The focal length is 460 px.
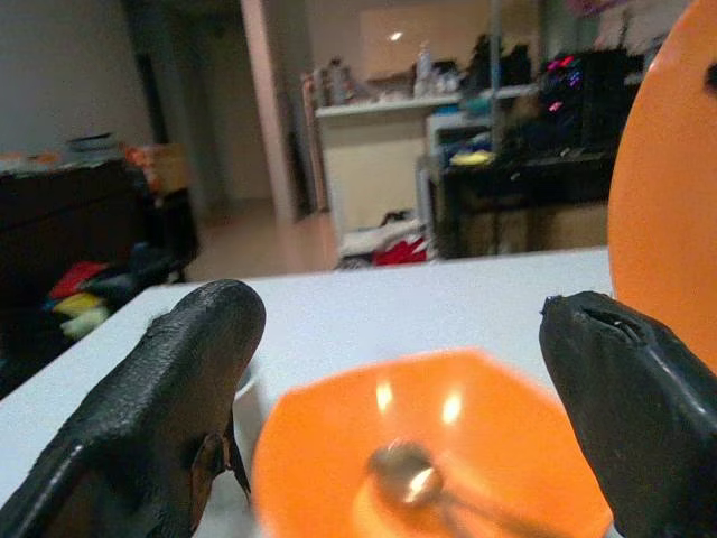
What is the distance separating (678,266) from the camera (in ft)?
0.665

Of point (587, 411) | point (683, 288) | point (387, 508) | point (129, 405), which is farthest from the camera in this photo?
point (387, 508)

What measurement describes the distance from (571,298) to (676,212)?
15.5 centimetres

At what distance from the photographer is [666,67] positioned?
20.9 cm

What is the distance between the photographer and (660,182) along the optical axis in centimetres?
20.8

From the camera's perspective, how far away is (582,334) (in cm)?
8.3

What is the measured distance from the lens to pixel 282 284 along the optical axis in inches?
29.82

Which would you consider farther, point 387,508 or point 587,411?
point 387,508

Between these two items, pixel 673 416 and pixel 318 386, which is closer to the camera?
pixel 673 416

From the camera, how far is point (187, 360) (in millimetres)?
69

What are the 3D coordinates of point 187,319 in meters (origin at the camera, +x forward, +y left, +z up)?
(0.076, 0.029, -0.008)

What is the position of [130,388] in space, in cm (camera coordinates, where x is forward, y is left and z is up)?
(6.3, 3.1, -1.6)

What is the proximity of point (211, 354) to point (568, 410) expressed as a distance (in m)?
0.068

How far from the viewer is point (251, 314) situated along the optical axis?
0.312 ft

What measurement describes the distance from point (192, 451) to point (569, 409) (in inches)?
2.72

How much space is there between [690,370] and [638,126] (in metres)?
0.190

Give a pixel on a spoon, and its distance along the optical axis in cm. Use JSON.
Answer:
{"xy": [406, 471], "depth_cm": 30.5}

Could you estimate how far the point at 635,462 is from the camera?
7.0 centimetres
